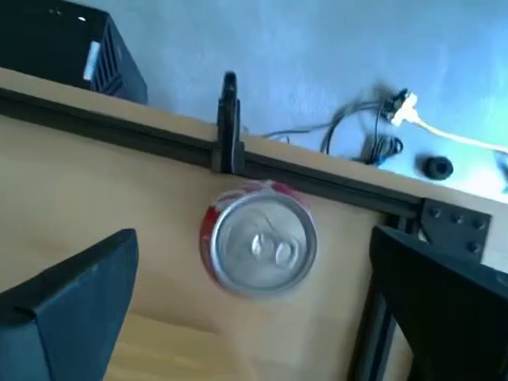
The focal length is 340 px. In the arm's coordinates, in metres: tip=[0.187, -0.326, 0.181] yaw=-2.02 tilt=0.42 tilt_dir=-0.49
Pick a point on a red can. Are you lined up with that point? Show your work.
Red can: at (257, 231)
Going straight down, the gripper lands at: (241, 234)
Error right in the picture ≈ 0.009 m
Error up in the picture ≈ 0.002 m
Picture right, in the arm's axes = (cos(yaw), sin(yaw)) = (cos(-2.02), sin(-2.02)) = (-0.434, -0.901)
Picture up, in the arm's axes = (-sin(yaw), cos(yaw)) = (0.901, -0.434)
Move = error right · picture right + error up · picture up = 0.009 · (-0.434, -0.901) + 0.002 · (0.901, -0.434) = (-0.002, -0.009) m
New position = tip + move = (0.187, -0.326) + (-0.002, -0.009) = (0.185, -0.335) m
Distance to move = √((-0.002)² + (-0.009)²) = 0.009 m
Lined up (within 0.02 m)? 0.009 < 0.02, so yes
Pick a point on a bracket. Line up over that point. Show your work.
Bracket: at (229, 147)
Going straight down, the gripper lands at: (241, 234)
Error right in the picture ≈ -0.004 m
Error up in the picture ≈ 0.065 m
Picture right, in the arm's axes = (cos(yaw), sin(yaw)) = (cos(-2.02), sin(-2.02)) = (-0.434, -0.901)
Picture up, in the arm's axes = (-sin(yaw), cos(yaw)) = (0.901, -0.434)
Move = error right · picture right + error up · picture up = -0.004 · (-0.434, -0.901) + 0.065 · (0.901, -0.434) = (0.060, -0.025) m
New position = tip + move = (0.187, -0.326) + (0.060, -0.025) = (0.247, -0.351) m
Distance to move = √(0.060² + (-0.025)²) = 0.065 m
Lined up to begin with (within 0.02 m)? 0.065 ≥ 0.02, so no
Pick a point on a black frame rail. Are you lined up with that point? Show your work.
Black frame rail: at (414, 213)
Going straight down, the gripper lands at: (241, 234)
Error right in the picture ≈ 0.154 m
Error up in the picture ≈ 0.012 m
Picture right, in the arm's axes = (cos(yaw), sin(yaw)) = (cos(-2.02), sin(-2.02)) = (-0.434, -0.901)
Picture up, in the arm's axes = (-sin(yaw), cos(yaw)) = (0.901, -0.434)
Move = error right · picture right + error up · picture up = 0.154 · (-0.434, -0.901) + 0.012 · (0.901, -0.434) = (-0.056, -0.144) m
New position = tip + move = (0.187, -0.326) + (-0.056, -0.144) = (0.131, -0.470) m
Distance to move = √((-0.056)² + (-0.144)²) = 0.155 m
Lined up (within 0.02 m)? 0.155 ≥ 0.02, so no
